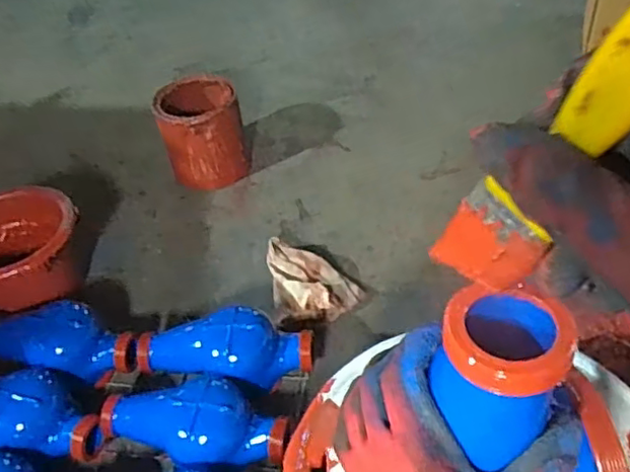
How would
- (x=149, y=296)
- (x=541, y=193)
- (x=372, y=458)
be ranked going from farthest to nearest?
(x=149, y=296) > (x=372, y=458) > (x=541, y=193)

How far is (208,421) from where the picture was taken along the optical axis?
776mm

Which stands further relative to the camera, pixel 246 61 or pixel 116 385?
pixel 246 61

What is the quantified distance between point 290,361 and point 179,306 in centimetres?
30.2

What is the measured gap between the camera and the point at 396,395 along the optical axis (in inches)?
12.16

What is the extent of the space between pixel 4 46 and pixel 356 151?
1.288 meters

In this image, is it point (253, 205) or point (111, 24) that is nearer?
point (253, 205)

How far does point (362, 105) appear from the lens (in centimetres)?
139.5

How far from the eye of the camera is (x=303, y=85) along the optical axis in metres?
1.561

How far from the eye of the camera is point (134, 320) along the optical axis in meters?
1.059

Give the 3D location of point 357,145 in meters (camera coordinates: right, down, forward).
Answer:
(0.092, -0.196, 1.355)

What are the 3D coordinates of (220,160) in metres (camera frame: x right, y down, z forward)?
(-0.187, -0.149, 1.242)

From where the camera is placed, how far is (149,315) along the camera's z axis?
1.068 meters

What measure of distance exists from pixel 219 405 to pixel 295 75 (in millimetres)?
1011

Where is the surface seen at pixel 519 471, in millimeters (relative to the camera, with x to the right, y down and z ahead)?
(95, 110, 292)

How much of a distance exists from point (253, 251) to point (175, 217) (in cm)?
21.0

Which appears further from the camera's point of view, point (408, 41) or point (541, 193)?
point (408, 41)

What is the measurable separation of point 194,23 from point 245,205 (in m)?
0.858

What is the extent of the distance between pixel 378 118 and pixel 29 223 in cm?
74.6

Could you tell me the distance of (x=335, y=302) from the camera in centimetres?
100.0

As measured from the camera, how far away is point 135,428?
0.843 m

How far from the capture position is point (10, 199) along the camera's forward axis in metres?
1.112

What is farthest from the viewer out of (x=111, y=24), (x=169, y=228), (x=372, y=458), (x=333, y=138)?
(x=111, y=24)
